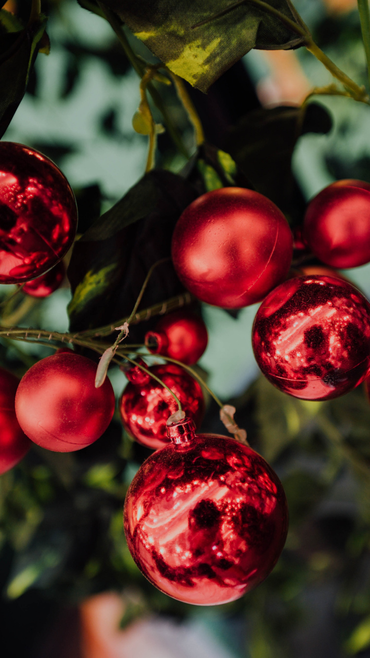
the large red bauble @ (x=205, y=517) span across: 6.1 cm
the dark green leaf @ (x=127, y=252) - width: 4.9 cm
the curved stem @ (x=188, y=107)_width: 0.4 cm
the green stem @ (x=141, y=73) vs the large red bauble @ (x=205, y=517) farther: The green stem
